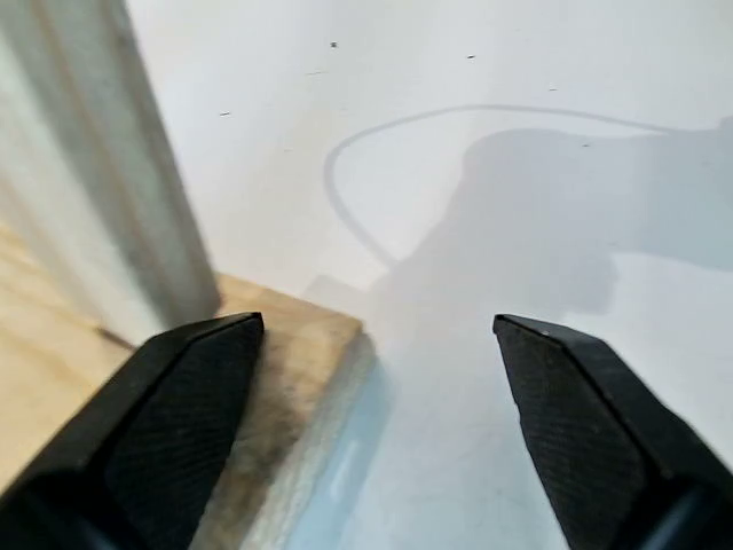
Query: Which is closest to the camera between the point at (213, 453) and the point at (347, 138)?
Result: point at (213, 453)
Query: Would you say the point at (139, 254) sits under 170 mm away from the camera?
Result: Yes.
Query: Who is nearer to the camera, the point at (506, 143) or the point at (136, 243)?
Result: point at (136, 243)
Query: Can you tell if the point at (376, 454) is more than 50 mm away from the camera?
Result: Yes.
Query: Report the depth value at the point at (176, 309). Give it in millimeters.
Result: 88
Query: Using depth, how far is the point at (176, 309) from the point at (139, 254), in millimeters?
Result: 19
